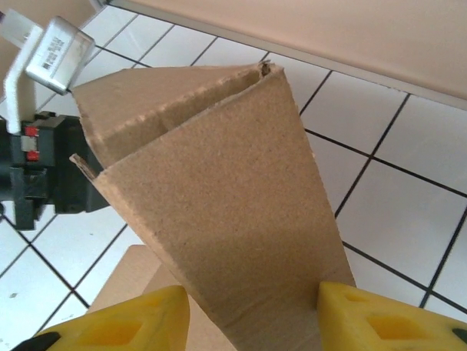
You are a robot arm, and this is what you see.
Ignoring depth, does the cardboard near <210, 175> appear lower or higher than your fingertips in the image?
The cardboard near <210, 175> is higher in the image.

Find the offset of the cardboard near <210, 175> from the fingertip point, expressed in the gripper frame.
That's 0.9 centimetres left, 4.7 centimetres up and 1.2 centimetres back.

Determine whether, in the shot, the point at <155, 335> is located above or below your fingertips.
In the shot, the point at <155, 335> is below the fingertips.

